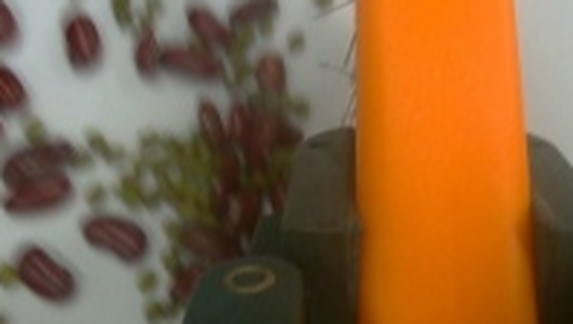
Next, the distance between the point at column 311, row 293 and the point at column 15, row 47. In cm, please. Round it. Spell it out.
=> thirteen centimetres
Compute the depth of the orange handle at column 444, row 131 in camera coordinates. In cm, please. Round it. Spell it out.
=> seven centimetres
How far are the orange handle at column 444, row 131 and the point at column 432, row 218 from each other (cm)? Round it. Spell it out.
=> one centimetre
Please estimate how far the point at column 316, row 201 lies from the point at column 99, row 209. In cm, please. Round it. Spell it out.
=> ten centimetres
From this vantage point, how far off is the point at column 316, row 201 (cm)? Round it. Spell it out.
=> eight centimetres
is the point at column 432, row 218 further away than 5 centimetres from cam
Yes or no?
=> yes
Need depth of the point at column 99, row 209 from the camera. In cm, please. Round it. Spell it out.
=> sixteen centimetres
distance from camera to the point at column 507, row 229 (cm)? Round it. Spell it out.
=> seven centimetres
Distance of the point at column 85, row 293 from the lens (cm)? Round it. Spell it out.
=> sixteen centimetres
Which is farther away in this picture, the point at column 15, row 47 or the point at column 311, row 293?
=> the point at column 15, row 47
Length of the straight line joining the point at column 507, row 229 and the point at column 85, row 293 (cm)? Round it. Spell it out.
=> eleven centimetres
